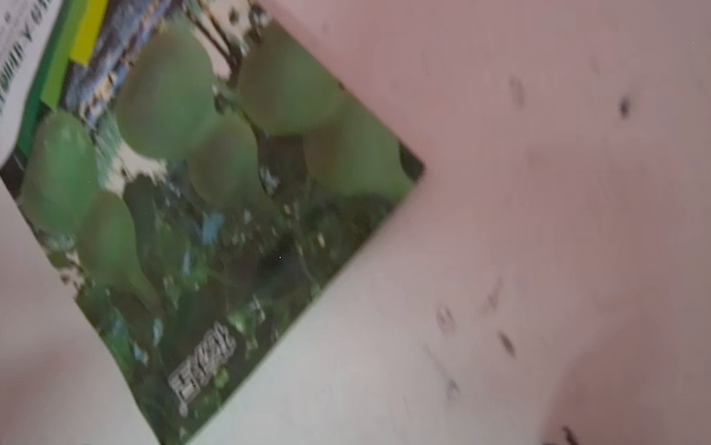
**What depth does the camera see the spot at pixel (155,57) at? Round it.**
14 centimeters.

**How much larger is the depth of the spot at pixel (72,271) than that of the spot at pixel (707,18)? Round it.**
6 centimeters.

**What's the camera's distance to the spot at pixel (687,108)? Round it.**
10 centimeters.

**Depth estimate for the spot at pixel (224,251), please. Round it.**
13 centimeters.

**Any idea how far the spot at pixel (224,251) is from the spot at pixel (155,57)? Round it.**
7 centimeters.

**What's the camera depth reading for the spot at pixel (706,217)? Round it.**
10 centimeters.

